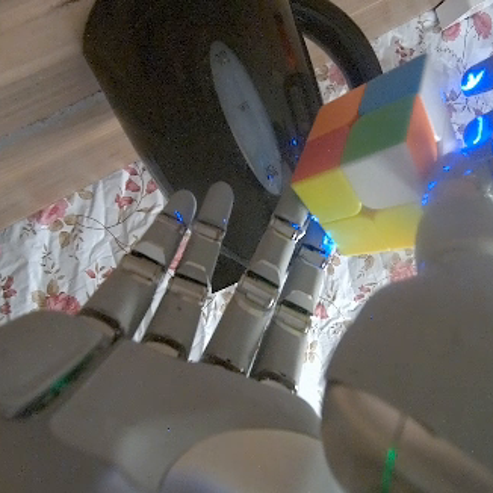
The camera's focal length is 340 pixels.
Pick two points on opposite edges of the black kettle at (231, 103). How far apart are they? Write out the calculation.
Actual span: about 20.1 cm
Edges: (140, 155), (360, 31)
Apparent span = sqrt((360 - 140)^2 + (155 - 31)^2) = 253 px
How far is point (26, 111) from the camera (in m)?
0.274
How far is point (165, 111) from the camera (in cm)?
22.2
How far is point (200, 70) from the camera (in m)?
0.207
